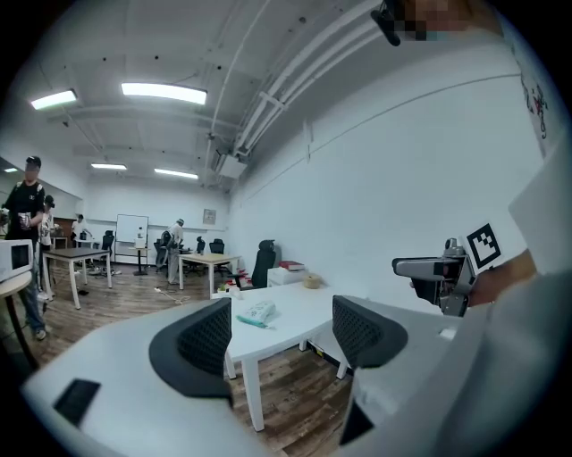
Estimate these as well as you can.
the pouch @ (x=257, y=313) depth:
57.3 centimetres.
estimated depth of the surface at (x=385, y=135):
76.5 centimetres.
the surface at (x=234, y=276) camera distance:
180.6 centimetres.
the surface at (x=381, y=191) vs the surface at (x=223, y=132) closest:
The surface at (x=381, y=191).
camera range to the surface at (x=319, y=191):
132.0 centimetres.
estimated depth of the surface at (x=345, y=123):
106.4 centimetres.
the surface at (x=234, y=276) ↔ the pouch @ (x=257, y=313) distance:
139.4 centimetres.
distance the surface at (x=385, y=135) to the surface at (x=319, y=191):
77.1 centimetres.
